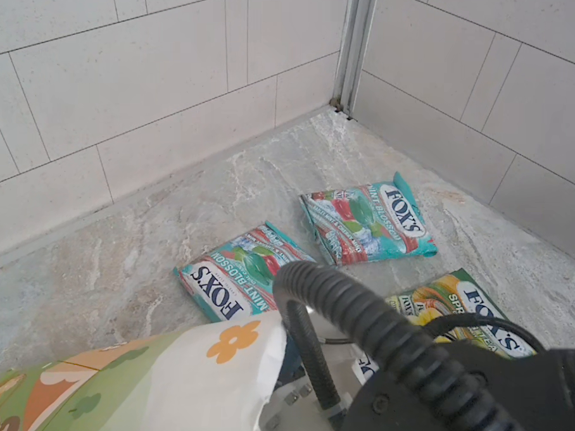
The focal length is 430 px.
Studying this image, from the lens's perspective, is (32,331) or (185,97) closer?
(32,331)

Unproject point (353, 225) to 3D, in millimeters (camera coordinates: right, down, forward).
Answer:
(78, 16, 527)

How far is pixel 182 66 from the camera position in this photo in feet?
1.948

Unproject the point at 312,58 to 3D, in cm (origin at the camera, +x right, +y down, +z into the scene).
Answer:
(3.7, -23.7, 75.9)

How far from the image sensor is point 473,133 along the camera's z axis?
2.295 ft

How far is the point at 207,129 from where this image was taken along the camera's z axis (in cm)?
67.3

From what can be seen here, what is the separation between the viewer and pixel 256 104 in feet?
2.363

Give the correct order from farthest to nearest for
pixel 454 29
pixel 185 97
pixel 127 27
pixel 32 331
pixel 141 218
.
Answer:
pixel 454 29 → pixel 185 97 → pixel 141 218 → pixel 127 27 → pixel 32 331

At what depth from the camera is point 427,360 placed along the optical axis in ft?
0.221

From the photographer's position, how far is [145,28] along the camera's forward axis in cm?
53.6

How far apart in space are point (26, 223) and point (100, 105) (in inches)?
6.67

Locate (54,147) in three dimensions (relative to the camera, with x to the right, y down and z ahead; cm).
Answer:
(-28.6, -7.4, 51.9)

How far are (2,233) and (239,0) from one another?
0.418 meters

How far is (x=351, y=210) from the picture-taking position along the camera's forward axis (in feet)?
1.791

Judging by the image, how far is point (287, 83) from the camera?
29.48 inches

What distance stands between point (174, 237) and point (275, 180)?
0.178 meters

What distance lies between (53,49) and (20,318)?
0.274 meters

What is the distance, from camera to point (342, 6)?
748 mm

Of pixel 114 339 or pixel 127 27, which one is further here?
pixel 127 27

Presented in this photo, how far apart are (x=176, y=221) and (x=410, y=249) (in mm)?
302

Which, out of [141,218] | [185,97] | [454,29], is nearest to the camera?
[141,218]

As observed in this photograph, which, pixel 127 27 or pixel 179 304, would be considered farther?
pixel 127 27

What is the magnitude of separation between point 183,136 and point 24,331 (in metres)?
0.337
